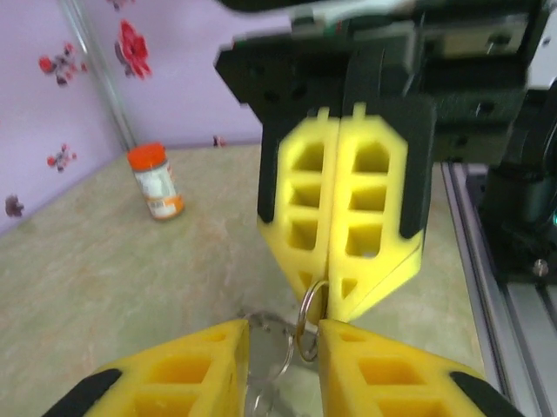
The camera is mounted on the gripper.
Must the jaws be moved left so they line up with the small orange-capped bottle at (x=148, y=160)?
yes

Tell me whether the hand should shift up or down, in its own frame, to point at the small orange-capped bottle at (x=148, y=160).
down

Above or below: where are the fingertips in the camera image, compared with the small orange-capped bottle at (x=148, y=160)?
below

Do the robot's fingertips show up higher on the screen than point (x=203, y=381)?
yes

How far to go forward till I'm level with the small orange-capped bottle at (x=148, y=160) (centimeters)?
37.7

